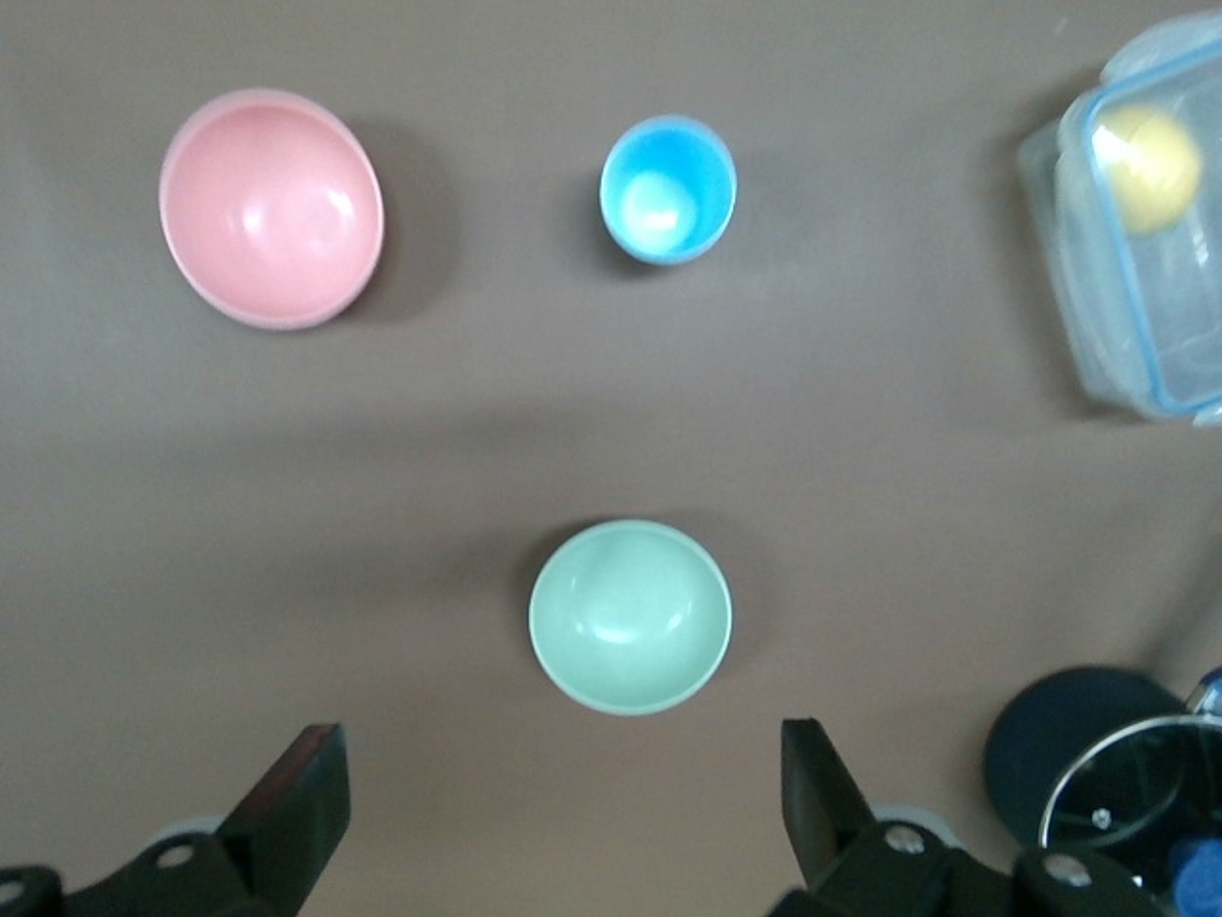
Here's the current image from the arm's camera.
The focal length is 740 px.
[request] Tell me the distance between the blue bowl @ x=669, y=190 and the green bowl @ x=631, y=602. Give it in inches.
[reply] Close to 11.4 inches.
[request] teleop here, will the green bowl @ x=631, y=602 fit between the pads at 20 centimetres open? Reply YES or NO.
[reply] YES
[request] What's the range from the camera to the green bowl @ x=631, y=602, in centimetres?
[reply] About 54.2 centimetres.
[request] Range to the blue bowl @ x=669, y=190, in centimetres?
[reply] Maybe 48.6 centimetres.
